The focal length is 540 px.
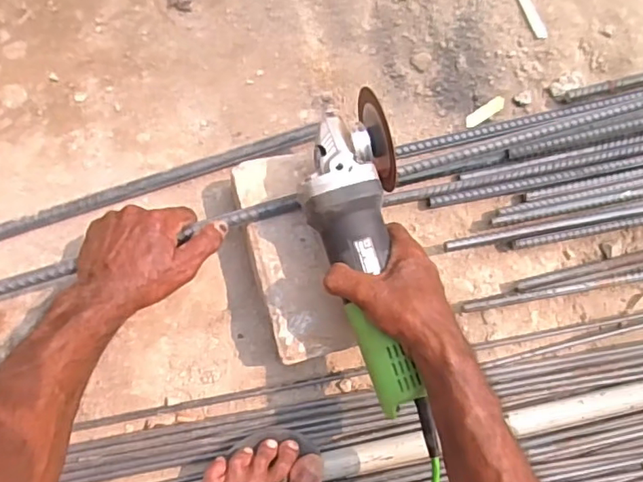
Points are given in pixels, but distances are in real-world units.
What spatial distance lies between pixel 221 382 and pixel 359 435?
0.166 meters

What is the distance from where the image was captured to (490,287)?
2.092 ft

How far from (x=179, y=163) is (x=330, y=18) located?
0.810 feet

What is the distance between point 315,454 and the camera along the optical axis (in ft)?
1.819

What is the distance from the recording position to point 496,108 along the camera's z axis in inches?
26.22

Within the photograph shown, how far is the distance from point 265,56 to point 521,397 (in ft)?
1.656

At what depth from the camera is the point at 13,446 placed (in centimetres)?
34.4

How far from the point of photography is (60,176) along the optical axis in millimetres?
643

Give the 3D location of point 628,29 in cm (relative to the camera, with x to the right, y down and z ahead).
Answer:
(38.5, -26.2, 66.5)

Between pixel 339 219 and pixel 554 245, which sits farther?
pixel 554 245

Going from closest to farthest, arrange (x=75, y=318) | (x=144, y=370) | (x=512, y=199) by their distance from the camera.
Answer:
(x=75, y=318), (x=144, y=370), (x=512, y=199)

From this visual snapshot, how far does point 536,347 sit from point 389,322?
301mm

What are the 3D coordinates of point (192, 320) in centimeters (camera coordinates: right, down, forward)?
(-13.9, 9.0, 61.6)

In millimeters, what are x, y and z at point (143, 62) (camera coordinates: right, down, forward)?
(-198, -200, 677)

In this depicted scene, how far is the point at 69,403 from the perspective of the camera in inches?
15.85

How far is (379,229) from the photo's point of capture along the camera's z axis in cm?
48.7

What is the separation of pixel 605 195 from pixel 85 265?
584 mm

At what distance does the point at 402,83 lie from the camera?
68.2cm

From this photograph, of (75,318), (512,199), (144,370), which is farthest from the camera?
(512,199)

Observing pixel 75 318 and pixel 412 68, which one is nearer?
pixel 75 318

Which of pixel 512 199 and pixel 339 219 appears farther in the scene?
pixel 512 199

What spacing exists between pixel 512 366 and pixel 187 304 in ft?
1.261

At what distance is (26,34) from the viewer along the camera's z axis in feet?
2.249
